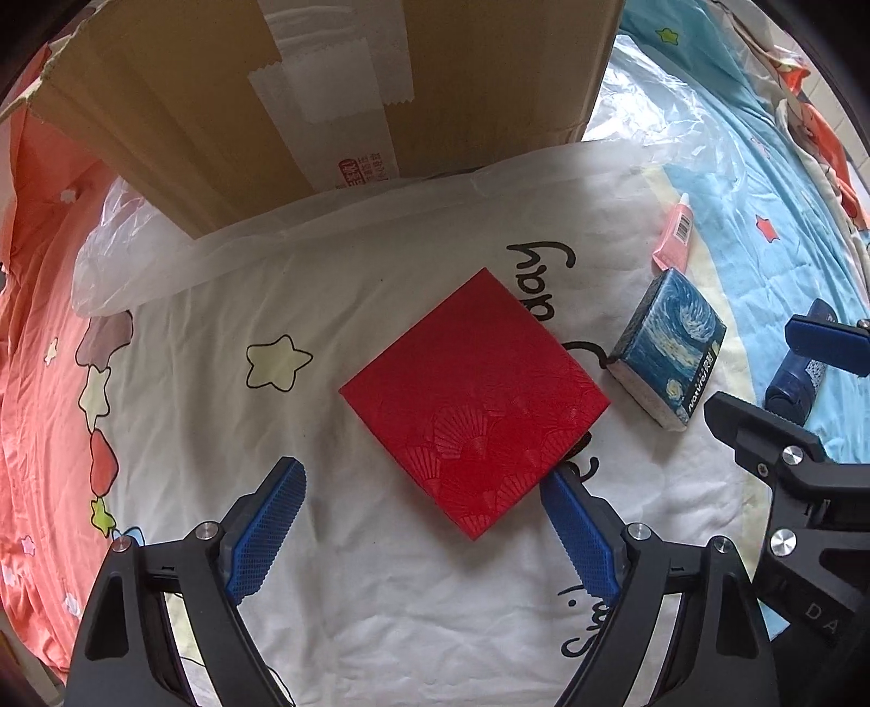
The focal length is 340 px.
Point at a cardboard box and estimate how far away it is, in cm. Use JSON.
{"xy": [224, 126], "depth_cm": 8.5}
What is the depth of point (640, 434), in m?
0.13
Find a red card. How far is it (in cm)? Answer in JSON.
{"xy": [476, 401], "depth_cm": 10.2}
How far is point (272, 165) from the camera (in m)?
0.11
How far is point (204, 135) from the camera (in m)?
0.09
